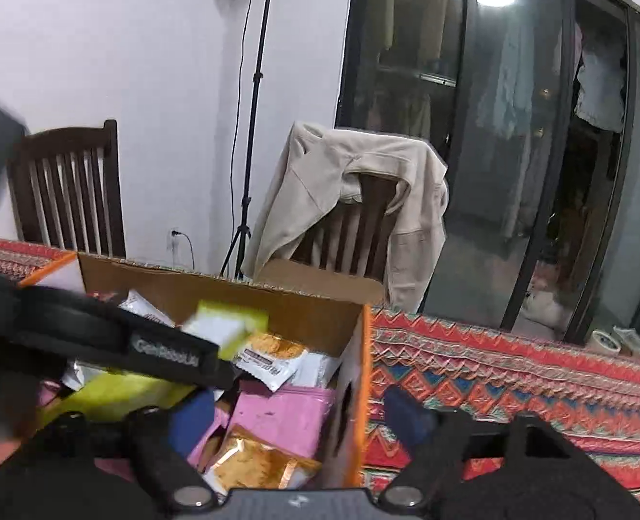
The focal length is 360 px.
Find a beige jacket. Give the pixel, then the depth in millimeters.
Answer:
(346, 193), 1066 millimeters

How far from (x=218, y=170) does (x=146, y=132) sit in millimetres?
621

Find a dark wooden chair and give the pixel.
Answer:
[66,189]

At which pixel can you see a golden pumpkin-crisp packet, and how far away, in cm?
[260,460], 17.9 cm

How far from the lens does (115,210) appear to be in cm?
98.5

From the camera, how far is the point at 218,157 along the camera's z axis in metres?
1.749

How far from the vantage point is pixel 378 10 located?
1570mm

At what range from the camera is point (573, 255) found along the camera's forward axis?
9.428 ft

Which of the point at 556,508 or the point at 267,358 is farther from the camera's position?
the point at 267,358

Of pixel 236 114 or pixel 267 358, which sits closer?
pixel 267 358

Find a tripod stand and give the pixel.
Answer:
(250, 150)

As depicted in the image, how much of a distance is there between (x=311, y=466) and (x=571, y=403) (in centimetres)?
32.2

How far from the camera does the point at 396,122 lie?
1.799 metres

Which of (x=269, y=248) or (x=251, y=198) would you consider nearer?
(x=269, y=248)

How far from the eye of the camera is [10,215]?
0.623 metres

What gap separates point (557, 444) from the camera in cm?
6.5

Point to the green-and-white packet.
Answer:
[226, 324]

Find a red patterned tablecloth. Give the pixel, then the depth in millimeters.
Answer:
(515,383), 342 millimeters

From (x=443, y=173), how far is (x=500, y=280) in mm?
1201

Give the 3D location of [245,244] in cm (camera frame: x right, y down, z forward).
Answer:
(-35.1, -7.6, 167.2)

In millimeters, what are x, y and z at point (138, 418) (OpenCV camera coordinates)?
(-47, 40, 78)

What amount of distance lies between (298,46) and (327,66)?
0.172 m

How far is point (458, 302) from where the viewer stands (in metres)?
2.020
